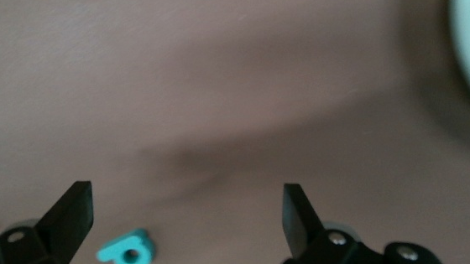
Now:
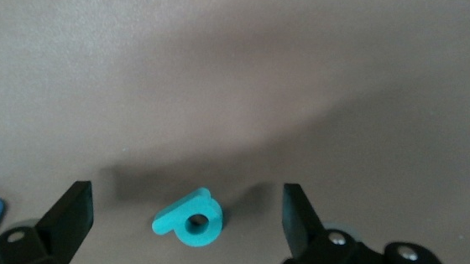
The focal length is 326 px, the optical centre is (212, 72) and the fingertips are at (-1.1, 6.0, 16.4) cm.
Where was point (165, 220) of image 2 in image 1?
[107, 251]
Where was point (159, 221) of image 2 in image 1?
[102, 252]
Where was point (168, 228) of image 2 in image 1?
[109, 257]
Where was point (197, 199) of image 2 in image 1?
[132, 238]
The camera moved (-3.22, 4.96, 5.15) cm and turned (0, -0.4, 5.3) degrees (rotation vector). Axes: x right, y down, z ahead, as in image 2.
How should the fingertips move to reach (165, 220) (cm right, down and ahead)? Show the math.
Same point in image 1: (107, 251)
Lens distortion: small
Without the rotation = (107, 251) rotated by (0, 0.4, -5.3) degrees = (126, 259)
Shift in x = 126 − 165 = -39 px
Pixels from centre = 126 − 212 = -86 px
Depth = (focal length × move right − pixels from centre × move ahead) / shift = (326 × (-3.22) − (-86) × 5.15) / (-39) = (-1049.72 − (-442.9)) / (-39) = -606.82 / (-39) = 15.6 cm
Right of the camera = (x − centre x) × depth / focal length = (165 − 212) × 15.6 / 326 = -2.2 cm
Down from the camera = (y − centre y) × depth / focal length = (220 − 72) × 15.6 / 326 = 7.1 cm
Offset = (right, down, depth) − fingertips = (-2.2, 7.1, 15.6) − (-1.1, 6.0, 16.4) = (-1.1, 1.1, -0.8) cm
Between the fingers? maybe
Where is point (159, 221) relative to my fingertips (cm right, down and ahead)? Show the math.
Same point in image 1: (102, 252)
Lens distortion: small
Without the rotation = (102, 252) rotated by (0, 0.4, -5.3) degrees = (122, 261)
Shift in y = 261 − 221 = 40 px
Pixels from centre = 261 − 72 = 189 px
Depth = (focal length × move down − pixels from centre × move ahead) / shift = (326 × 4.96 − 189 × 5.15) / 40 = (1616.96 − 973.35) / 40 = 643.61 / 40 = 16.1 cm
Right of the camera = (x − centre x) × depth / focal length = (159 − 212) × 16.1 / 326 = -2.6 cm
Down from the camera = (y − centre y) × depth / focal length = (221 − 72) × 16.1 / 326 = 7.4 cm
Offset = (right, down, depth) − fingertips = (-2.6, 7.4, 16.1) − (-1.1, 6.0, 16.4) = (-1.5, 1.4, -0.3) cm
Between the fingers? maybe
